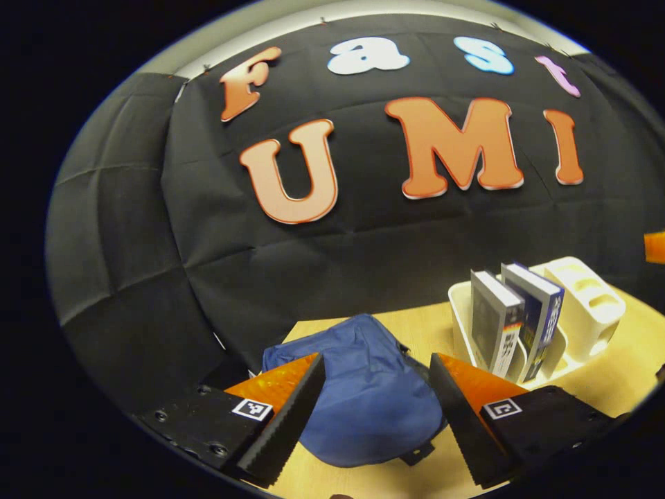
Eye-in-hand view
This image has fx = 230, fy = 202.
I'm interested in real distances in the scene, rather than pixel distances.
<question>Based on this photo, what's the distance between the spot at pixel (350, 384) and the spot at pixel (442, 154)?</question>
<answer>0.660m.</answer>
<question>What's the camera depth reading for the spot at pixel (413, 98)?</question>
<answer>0.431m.</answer>
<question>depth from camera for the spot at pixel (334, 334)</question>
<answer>0.527m.</answer>
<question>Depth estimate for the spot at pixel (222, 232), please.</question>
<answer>0.691m.</answer>
